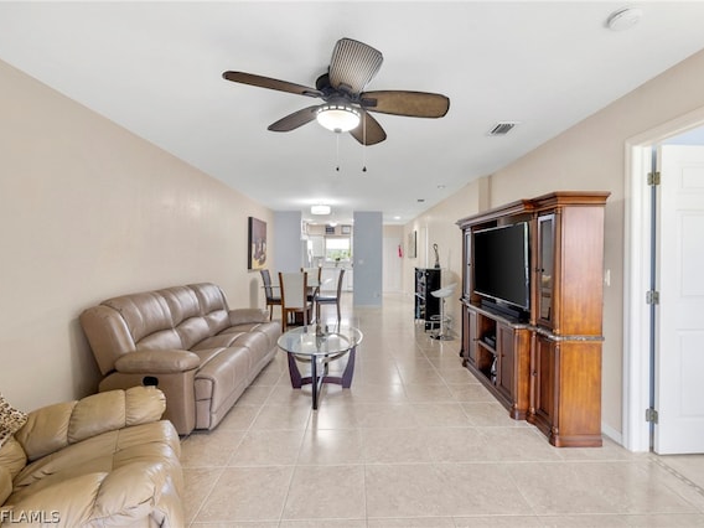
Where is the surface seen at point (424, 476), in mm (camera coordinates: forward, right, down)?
(2002, 466, 1349)

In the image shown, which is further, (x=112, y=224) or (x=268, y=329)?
(x=268, y=329)

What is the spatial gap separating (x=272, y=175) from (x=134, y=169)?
1.76m

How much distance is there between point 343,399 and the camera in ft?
10.3

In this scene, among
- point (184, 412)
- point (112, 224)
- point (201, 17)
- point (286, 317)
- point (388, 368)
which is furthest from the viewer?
point (286, 317)

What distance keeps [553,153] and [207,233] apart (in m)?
4.39

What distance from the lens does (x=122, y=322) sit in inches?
99.6

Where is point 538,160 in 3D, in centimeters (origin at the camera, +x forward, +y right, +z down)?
(327, 198, -109)

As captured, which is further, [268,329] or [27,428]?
[268,329]

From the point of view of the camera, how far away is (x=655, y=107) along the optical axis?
199cm

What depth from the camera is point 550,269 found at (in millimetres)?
2399

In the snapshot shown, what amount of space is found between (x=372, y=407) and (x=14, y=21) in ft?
11.1

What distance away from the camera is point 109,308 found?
2558 millimetres

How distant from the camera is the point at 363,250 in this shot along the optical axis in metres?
8.50

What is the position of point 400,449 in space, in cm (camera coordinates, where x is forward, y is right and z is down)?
(229, 36, 134)

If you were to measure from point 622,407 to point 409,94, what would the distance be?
8.66ft

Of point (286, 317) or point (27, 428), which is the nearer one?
point (27, 428)

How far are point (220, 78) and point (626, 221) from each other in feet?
9.71

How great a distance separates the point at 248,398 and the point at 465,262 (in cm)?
302

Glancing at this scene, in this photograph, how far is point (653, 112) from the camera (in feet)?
6.55

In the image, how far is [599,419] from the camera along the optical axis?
7.43 feet

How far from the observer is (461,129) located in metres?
2.80

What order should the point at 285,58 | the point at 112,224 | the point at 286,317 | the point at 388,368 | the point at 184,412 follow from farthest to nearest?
the point at 286,317 > the point at 388,368 > the point at 112,224 > the point at 184,412 > the point at 285,58
